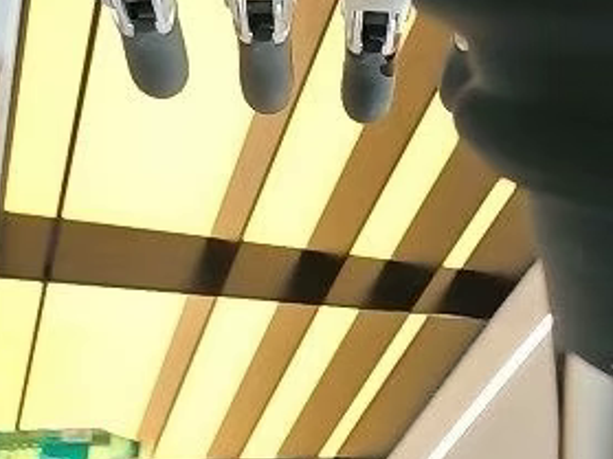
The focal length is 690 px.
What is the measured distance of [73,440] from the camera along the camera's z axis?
2.757 ft

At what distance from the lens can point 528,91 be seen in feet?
0.216

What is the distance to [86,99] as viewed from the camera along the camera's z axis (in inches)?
29.93

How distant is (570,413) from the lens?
8.5cm

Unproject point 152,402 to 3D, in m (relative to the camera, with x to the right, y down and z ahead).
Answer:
(-0.229, 0.259, 1.016)

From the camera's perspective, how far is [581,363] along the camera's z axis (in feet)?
0.258

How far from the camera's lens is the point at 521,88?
0.066m

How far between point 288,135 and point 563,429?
767 millimetres

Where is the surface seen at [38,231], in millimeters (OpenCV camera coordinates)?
(-318, 3, 819)

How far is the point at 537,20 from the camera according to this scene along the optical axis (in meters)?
0.061

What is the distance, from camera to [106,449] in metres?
0.850

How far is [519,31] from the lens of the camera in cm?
6.3

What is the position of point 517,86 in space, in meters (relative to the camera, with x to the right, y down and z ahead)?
(0.020, -0.014, 0.066)
